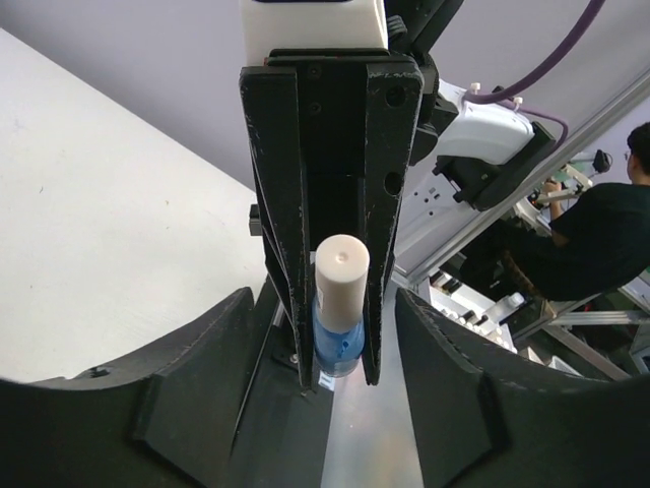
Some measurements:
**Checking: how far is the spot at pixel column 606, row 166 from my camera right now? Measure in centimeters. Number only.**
210.5

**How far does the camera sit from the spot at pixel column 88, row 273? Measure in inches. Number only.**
20.2

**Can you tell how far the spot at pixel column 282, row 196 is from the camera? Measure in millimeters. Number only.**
164

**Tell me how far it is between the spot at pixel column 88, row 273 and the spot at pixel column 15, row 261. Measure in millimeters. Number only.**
78

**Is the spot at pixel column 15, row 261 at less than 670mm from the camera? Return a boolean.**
true

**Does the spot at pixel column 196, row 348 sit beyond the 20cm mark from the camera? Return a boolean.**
false

